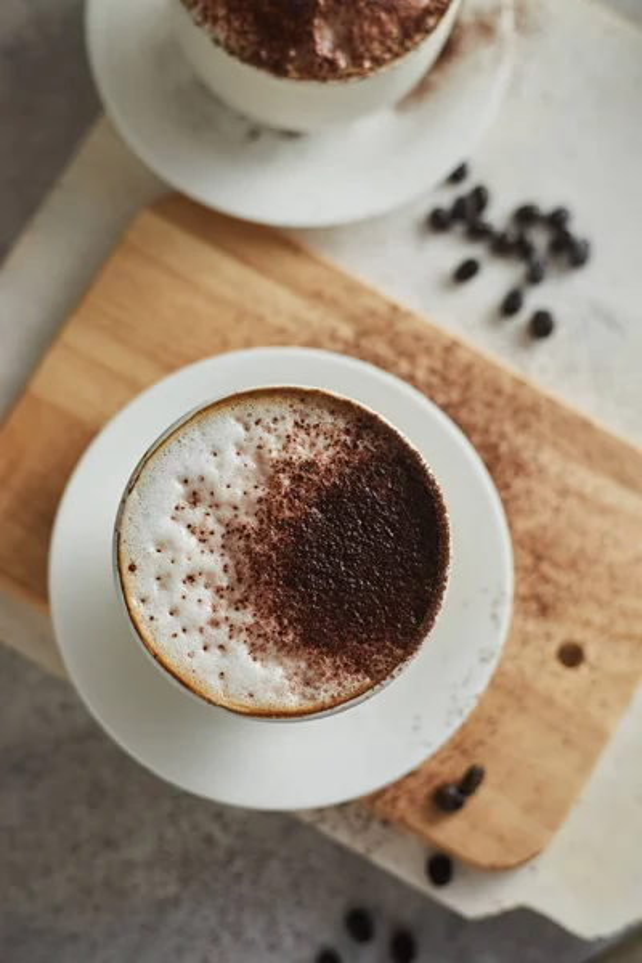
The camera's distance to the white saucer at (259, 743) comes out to 0.544 m.
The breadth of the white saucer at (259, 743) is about 0.141 m.
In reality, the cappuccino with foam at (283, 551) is 0.094 m wide.
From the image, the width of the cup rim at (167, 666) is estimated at 0.095 m.
